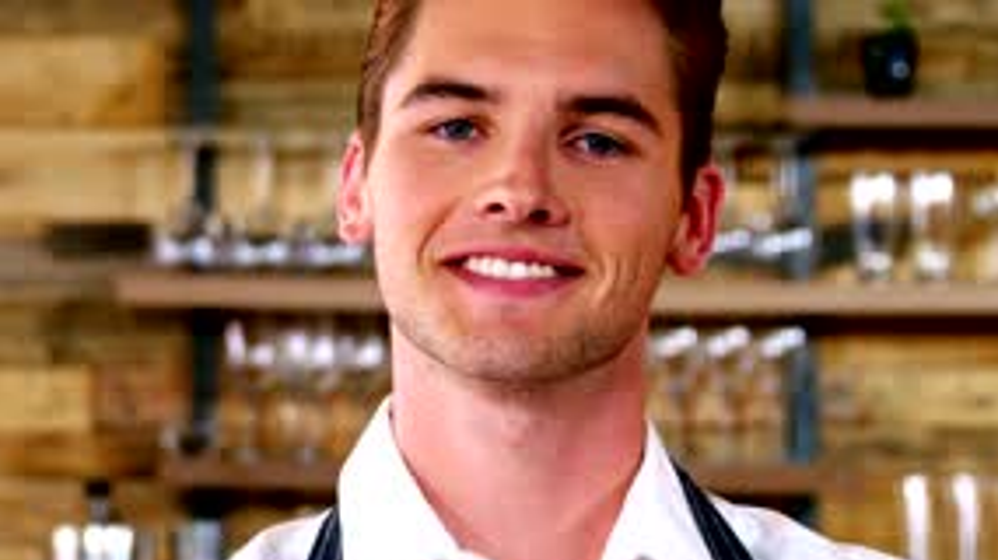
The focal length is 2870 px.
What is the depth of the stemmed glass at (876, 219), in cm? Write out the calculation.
Edge pixels: (873, 172), (873, 280)
Physical span ≈ 18.6 cm
Span in the image = 280 − 172 = 108 px
Distance from the camera = focal length × physical span / span in the image = 2870 × 18.6 / 108 = 494.3 cm
